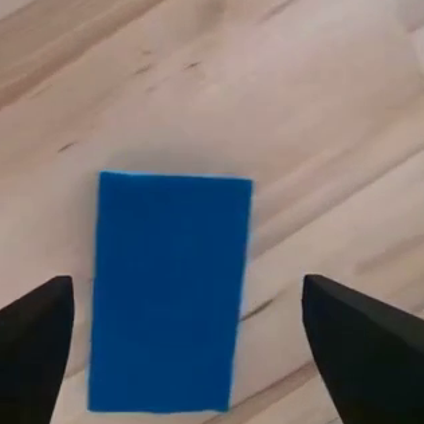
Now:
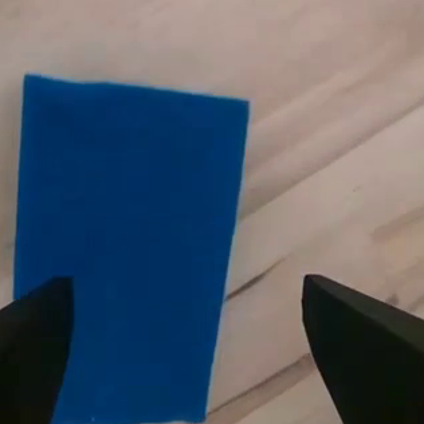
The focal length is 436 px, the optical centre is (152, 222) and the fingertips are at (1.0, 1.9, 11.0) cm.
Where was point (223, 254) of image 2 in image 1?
[238, 287]
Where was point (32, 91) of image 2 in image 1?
[105, 183]
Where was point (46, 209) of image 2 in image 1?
[113, 261]
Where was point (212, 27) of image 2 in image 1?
[227, 128]
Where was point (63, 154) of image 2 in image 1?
[125, 225]
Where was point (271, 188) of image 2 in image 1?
[274, 237]
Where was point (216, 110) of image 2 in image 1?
[228, 187]
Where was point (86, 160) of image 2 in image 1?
[141, 228]
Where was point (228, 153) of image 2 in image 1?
[239, 217]
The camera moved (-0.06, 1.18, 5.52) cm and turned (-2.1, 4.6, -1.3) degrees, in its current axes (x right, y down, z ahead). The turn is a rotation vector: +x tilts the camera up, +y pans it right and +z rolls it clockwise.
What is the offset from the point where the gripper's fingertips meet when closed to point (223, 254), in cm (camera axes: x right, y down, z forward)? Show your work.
Match in image 1: (238, 287)
Lens distortion: small
With the camera's turn undone = (238, 287) rotated by (2.1, -4.6, 1.3) degrees = (201, 272)
Disparity in x = 201 − 223 = -22 px
Pixels from centre = 201 − 152 = 49 px
Depth = (focal length × move right − pixels from centre × move ahead) ÷ disparity = (436 × (-0.06) − 49 × 5.52) ÷ (-22) = (-26.16 − 270.48) ÷ (-22) = -296.64 ÷ (-22) = 13.5 cm
Right of the camera = (x − centre x) × depth ÷ focal length = (223 − 152) × 13.5 ÷ 436 = 2.2 cm
Down from the camera = (y − centre y) × depth ÷ focal length = (254 − 222) × 13.5 ÷ 436 = 1.0 cm
Offset = (right, down, depth) − fingertips = (2.2, 1.0, 13.5) − (1.0, 1.9, 11.0) = (1.2, -0.9, 2.5) cm
Between the fingers? no
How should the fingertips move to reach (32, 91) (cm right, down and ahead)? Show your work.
Match in image 1: (105, 183)
Lens distortion: small
With the camera's turn undone = (105, 183) rotated by (2.1, -4.6, 1.3) degrees = (70, 165)
Disparity in y = 165 − 91 = 74 px
Pixels from centre = 165 − 222 = -57 px
Depth = (focal length × move down − pixels from centre × move ahead) ÷ disparity = (436 × 1.18 − (-57) × 5.52) ÷ 74 = (514.48 − (-314.64)) ÷ 74 = 829.12 ÷ 74 = 11.2 cm
Right of the camera = (x − centre x) × depth ÷ focal length = (32 − 152) × 11.2 ÷ 436 = -3.1 cm
Down from the camera = (y − centre y) × depth ÷ focal length = (91 − 222) × 11.2 ÷ 436 = -3.4 cm
Offset = (right, down, depth) − fingertips = (-3.1, -3.4, 11.2) − (1.0, 1.9, 11.0) = (-4.1, -5.3, 0.2) cm
Between the fingers? no
